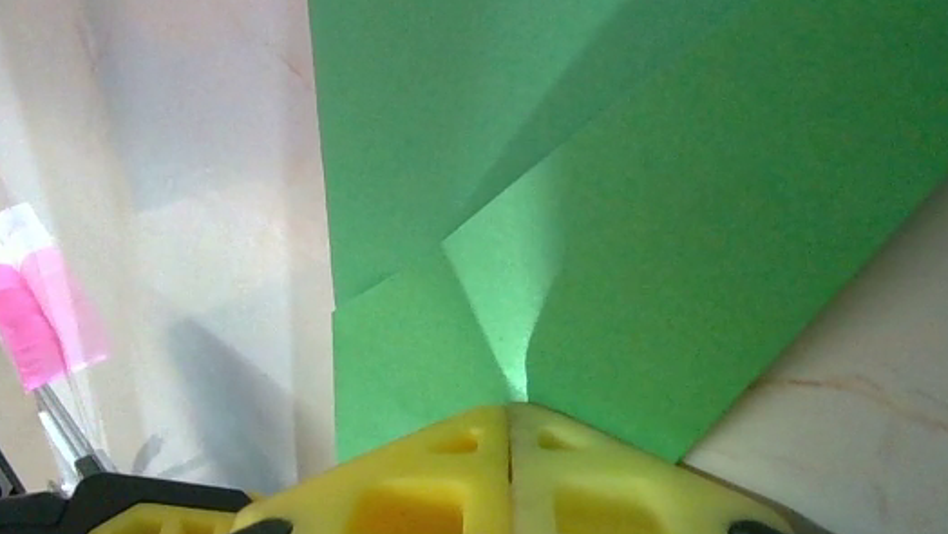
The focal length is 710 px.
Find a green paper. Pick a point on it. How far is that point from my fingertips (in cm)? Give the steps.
Where the fingertips would meet: at (511, 442), depth ~ 9.4 cm
Green paper: at (724, 198), depth ~ 6.0 cm
Forward = object depth - fingertip depth = 6.0 - 9.4 = -3.4 cm
Right of the fingertips ~ 1.7 cm
Down from the fingertips ~ -3.3 cm
Distance = sqrt(forward**2 + right**2 + down**2) = sqrt((-3.4)**2 + 1.7**2 + (-3.3)**2) = 5.0 cm
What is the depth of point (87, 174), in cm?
23.5
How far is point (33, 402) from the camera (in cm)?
65.1
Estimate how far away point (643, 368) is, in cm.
7.2
